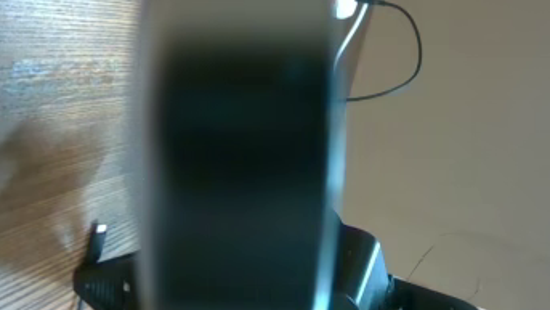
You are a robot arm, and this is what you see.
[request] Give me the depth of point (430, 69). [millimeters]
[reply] Roughly 984 millimeters
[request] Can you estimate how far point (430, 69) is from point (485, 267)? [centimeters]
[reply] Roughly 38.8 centimeters
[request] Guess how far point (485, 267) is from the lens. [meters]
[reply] Roughly 1.031 meters
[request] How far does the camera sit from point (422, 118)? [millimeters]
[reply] Roughly 1009 millimeters
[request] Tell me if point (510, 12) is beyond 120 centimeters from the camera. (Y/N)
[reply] N
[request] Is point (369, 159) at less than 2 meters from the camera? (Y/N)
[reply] Y
